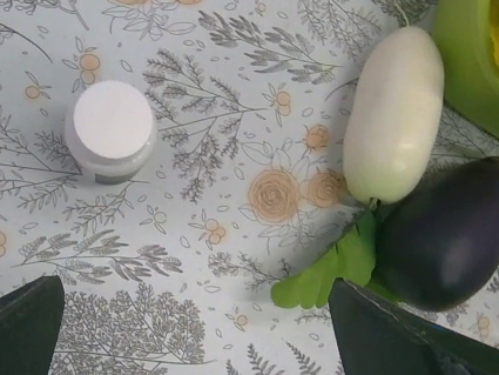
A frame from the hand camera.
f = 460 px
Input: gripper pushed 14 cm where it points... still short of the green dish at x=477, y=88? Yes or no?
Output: yes
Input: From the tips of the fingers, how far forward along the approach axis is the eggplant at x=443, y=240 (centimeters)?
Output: 10.1 cm
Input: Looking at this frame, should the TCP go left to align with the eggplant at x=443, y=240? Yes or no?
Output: no
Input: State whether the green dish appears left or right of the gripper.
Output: right
